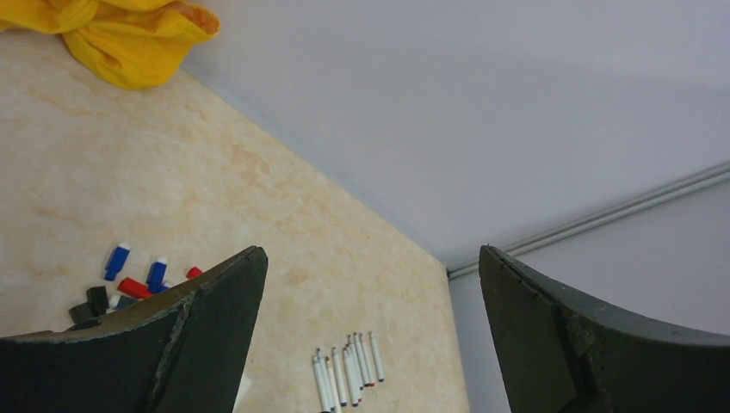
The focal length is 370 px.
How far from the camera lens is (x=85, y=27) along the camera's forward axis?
0.420m

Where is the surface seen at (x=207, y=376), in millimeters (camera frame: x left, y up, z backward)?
(43, -44, -96)

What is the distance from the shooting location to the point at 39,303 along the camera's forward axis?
0.321 metres

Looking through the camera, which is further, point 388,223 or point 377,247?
point 388,223

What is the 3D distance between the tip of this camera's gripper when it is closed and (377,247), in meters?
0.671

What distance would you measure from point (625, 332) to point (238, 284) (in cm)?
10.1

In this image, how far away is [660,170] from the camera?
814 mm

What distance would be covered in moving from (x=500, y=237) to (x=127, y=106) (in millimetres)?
868

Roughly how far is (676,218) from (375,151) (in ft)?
2.289

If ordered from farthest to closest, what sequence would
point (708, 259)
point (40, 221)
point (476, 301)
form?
point (476, 301), point (708, 259), point (40, 221)

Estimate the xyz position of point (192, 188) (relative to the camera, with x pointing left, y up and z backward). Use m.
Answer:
(0.240, 0.024, -0.496)

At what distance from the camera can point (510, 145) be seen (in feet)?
2.448

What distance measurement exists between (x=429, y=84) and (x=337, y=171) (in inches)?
10.40

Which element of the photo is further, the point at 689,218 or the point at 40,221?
the point at 689,218

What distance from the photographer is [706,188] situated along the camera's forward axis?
823 mm

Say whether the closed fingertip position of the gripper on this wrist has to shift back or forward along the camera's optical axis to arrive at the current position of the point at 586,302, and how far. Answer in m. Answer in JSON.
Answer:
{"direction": "back", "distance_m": 0.059}

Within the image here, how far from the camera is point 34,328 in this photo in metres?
0.313

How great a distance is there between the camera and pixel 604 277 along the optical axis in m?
0.858

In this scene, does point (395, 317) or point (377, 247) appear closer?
point (395, 317)

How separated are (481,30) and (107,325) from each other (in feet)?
2.006

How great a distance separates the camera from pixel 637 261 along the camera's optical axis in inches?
32.82

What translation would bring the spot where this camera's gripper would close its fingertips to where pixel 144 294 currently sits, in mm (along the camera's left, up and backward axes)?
(235, -71, -232)

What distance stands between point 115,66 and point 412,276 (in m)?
0.694

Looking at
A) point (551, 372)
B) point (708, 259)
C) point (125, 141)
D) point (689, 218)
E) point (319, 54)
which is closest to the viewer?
point (551, 372)

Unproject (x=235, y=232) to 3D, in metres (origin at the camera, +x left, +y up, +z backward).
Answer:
(0.192, -0.037, -0.525)

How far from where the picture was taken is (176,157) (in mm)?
497

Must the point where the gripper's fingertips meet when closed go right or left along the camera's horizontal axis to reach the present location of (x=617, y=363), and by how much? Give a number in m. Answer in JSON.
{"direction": "right", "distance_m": 0.044}
